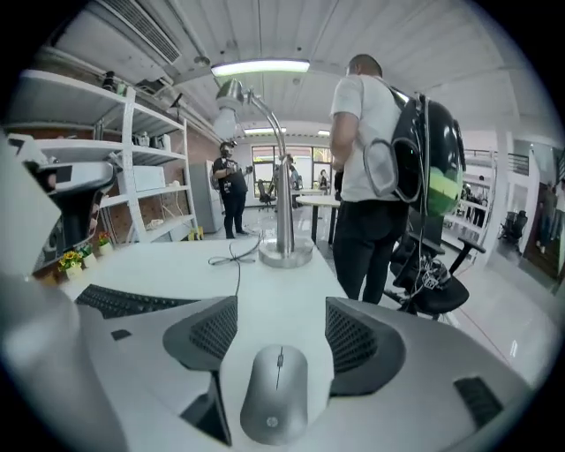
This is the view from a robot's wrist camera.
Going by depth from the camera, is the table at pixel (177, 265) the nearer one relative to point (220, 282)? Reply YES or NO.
NO
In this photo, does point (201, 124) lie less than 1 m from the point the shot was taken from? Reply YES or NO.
NO
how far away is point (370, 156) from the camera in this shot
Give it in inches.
around 14 in
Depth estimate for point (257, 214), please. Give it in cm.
around 438 cm
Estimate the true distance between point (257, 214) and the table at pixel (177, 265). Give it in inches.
around 163 in
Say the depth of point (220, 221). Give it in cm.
around 305 cm
